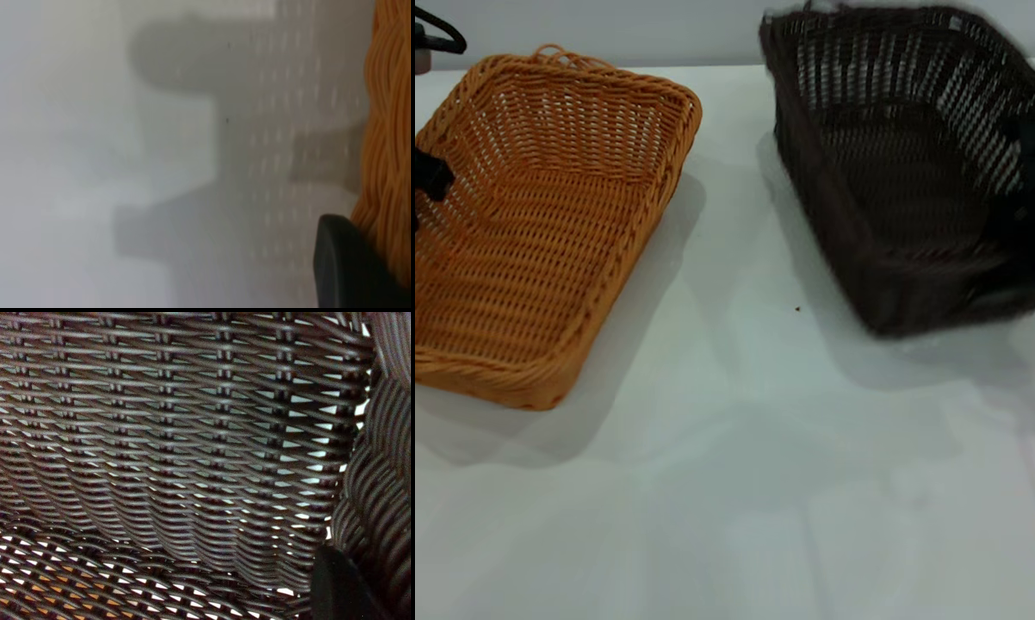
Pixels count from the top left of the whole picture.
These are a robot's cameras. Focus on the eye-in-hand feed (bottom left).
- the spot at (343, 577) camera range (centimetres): 10.3
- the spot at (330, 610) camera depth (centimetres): 9.0
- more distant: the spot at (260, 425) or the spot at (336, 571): spot at (260, 425)
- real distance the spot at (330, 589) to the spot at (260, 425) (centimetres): 8.3
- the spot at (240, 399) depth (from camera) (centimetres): 16.2
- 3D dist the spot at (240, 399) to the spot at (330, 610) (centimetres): 9.5
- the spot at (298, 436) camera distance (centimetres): 16.2
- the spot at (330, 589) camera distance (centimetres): 9.8
